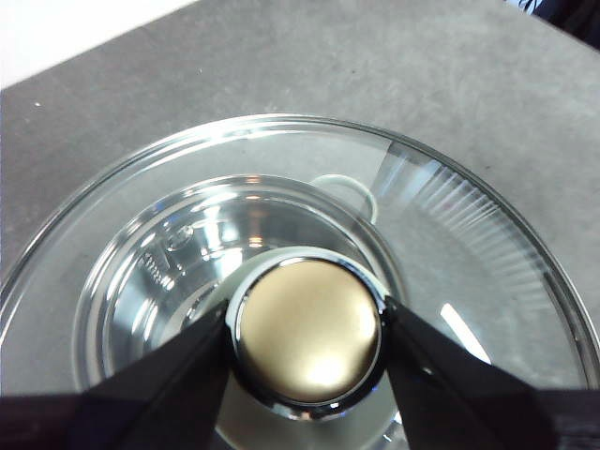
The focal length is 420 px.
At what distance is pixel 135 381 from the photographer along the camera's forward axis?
8.4cm

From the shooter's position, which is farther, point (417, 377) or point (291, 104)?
point (291, 104)

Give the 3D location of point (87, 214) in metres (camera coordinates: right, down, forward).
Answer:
(-0.096, -0.005, 0.188)

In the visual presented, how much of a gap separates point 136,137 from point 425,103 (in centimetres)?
41.2

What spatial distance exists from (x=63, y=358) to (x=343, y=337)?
40.5cm

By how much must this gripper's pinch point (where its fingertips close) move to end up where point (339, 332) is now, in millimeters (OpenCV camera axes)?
(8, 0, -25)

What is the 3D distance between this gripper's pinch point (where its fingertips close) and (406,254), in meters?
0.39

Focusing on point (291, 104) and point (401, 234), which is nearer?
point (401, 234)

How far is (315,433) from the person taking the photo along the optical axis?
0.12 meters

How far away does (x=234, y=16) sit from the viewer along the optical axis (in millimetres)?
718

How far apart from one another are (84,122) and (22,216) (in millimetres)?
151

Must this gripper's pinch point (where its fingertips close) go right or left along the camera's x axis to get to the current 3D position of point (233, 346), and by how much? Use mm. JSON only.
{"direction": "left", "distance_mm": 18}

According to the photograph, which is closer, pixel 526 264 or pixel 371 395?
pixel 371 395

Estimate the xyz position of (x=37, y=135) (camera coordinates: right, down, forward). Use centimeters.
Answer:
(-34.5, -11.6, 54.8)

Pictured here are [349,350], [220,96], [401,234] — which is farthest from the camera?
[220,96]

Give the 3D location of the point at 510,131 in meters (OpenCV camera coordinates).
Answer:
(0.296, -0.137, 0.623)

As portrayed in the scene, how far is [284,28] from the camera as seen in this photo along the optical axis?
2.332ft

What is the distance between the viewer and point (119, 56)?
2.101 feet

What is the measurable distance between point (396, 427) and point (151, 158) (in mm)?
157

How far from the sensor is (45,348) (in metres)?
0.42

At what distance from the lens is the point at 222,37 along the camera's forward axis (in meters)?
0.69

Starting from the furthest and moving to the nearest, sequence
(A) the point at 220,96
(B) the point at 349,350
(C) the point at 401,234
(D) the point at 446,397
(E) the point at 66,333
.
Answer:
(A) the point at 220,96 > (C) the point at 401,234 > (E) the point at 66,333 > (B) the point at 349,350 > (D) the point at 446,397

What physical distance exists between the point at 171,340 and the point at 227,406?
32mm

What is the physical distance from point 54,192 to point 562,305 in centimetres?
52.4

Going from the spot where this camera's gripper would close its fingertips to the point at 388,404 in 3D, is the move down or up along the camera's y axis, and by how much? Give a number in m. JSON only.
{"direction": "down", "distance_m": 0.027}

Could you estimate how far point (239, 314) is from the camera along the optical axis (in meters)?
0.11

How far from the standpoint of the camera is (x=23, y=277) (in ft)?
0.57
